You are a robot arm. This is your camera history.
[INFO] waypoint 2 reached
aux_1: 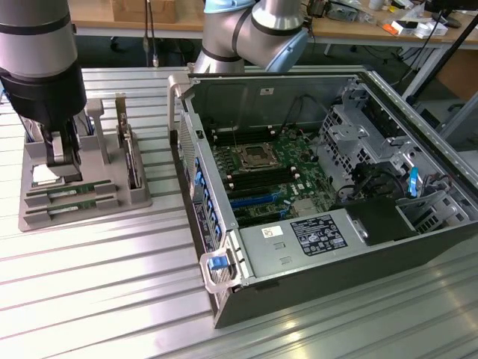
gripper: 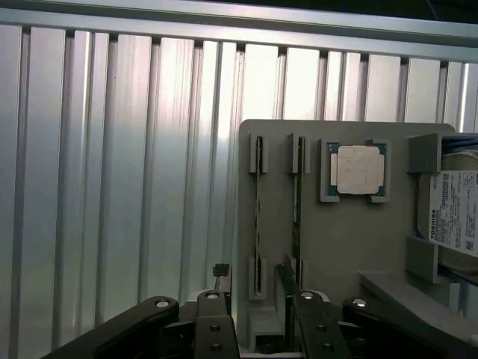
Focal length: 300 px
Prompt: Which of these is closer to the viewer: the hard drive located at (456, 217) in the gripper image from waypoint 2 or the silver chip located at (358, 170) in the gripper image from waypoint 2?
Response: The hard drive

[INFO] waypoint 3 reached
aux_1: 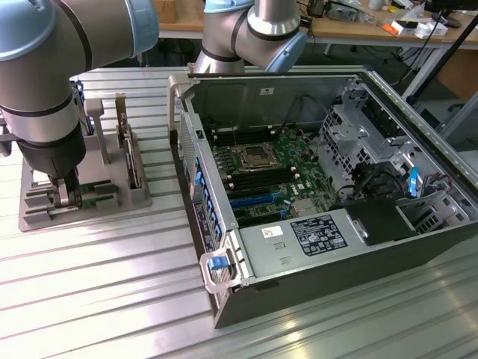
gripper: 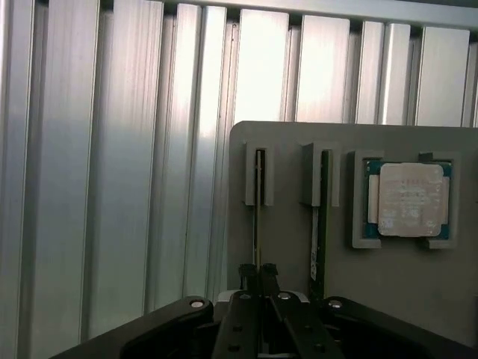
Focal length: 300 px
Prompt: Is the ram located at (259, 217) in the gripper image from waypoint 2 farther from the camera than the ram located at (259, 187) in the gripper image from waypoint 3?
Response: Yes

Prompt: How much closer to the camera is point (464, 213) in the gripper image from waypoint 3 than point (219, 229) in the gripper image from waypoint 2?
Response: 9.3 cm

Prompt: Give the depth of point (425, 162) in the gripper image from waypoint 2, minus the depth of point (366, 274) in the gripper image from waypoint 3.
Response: 6.9 cm

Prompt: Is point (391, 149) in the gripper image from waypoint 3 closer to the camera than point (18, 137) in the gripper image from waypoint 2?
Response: Yes

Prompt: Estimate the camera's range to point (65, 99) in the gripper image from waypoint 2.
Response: 27.2 cm

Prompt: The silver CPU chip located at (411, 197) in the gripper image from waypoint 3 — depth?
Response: 16.8 cm

